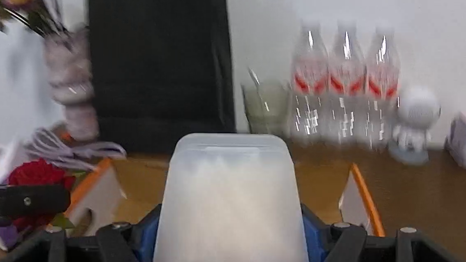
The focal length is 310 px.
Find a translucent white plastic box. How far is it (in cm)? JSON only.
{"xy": [231, 225], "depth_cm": 10.6}
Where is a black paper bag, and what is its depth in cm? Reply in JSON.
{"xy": [158, 33], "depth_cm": 47.2}
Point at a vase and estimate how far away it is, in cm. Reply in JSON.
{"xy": [66, 52], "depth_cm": 52.9}
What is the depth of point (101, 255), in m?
0.075
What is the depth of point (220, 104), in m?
0.498
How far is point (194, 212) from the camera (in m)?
0.110
